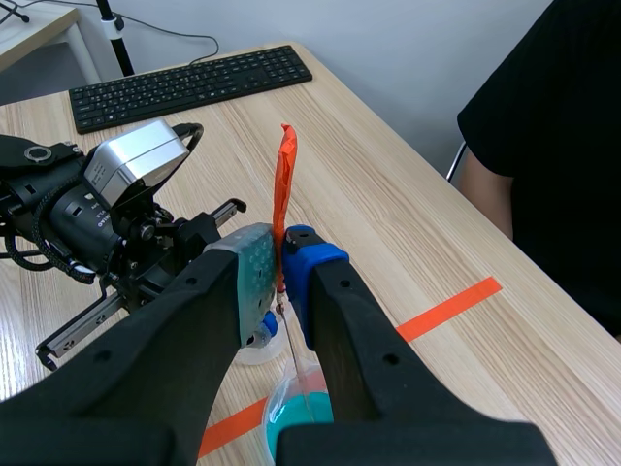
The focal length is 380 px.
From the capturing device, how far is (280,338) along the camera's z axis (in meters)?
0.408

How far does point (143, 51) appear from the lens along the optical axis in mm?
937

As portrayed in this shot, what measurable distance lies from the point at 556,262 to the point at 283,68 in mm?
580

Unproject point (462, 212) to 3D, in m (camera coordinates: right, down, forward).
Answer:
(0.205, -0.027, 0.531)

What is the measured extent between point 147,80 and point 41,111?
0.187m

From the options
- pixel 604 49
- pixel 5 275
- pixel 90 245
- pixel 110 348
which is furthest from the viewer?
pixel 5 275

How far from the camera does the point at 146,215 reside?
24.3cm

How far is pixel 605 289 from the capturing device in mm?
524

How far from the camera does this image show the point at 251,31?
0.832 meters

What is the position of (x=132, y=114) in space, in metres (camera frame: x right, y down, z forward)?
(-0.308, -0.197, 0.631)

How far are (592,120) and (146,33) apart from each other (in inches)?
36.61

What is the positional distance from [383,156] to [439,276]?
8.78 inches

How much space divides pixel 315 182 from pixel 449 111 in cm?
46.6

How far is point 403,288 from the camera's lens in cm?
45.3

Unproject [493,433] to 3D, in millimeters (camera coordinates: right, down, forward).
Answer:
(22, 25, 46)

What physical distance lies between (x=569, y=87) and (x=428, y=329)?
33.3 centimetres

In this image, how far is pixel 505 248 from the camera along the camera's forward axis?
49.5 cm

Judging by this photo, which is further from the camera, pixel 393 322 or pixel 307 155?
pixel 307 155

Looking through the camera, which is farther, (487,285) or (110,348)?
(487,285)

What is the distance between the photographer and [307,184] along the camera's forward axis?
0.558 m

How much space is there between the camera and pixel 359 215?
20.67 inches

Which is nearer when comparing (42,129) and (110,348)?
(110,348)

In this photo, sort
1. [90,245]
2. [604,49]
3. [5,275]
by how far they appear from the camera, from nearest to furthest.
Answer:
[90,245]
[604,49]
[5,275]
